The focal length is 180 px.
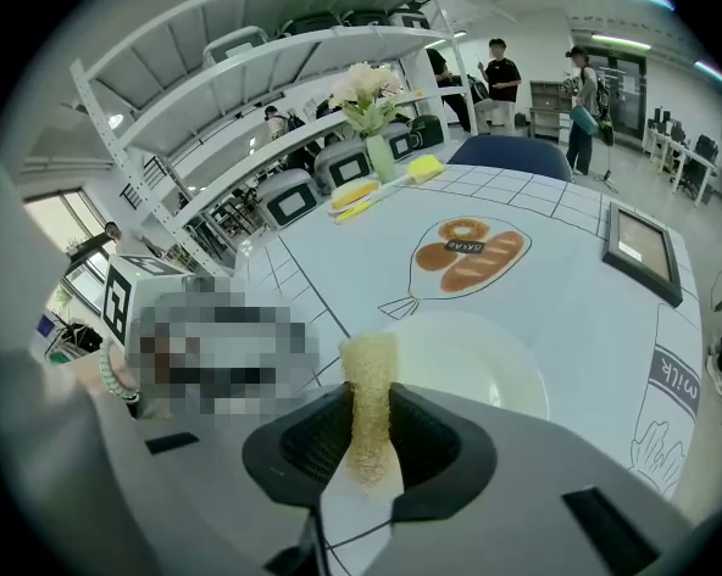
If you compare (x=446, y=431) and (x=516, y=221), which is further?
(x=516, y=221)

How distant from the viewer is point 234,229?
3606mm

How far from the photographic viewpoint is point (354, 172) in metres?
0.98

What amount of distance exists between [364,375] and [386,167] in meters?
0.50

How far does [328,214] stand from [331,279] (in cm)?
26.1

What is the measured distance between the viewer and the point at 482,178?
0.30 m

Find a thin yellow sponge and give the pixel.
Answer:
(371,395)

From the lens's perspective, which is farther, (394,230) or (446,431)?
(394,230)

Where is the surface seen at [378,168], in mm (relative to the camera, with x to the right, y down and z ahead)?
(44, -317, 440)

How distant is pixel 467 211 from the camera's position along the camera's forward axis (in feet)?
0.81

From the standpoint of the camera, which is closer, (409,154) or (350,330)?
(350,330)

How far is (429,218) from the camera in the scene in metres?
0.27

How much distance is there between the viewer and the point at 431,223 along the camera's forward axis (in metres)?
0.26

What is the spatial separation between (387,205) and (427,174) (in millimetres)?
132

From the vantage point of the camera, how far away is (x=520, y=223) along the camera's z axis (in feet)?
0.62

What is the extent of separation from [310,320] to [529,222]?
32.1 centimetres

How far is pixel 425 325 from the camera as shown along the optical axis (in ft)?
0.50

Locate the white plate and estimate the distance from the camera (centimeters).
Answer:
[478,358], 12.0 centimeters

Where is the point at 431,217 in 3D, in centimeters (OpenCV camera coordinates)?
(11.1, -11.4, 27.3)
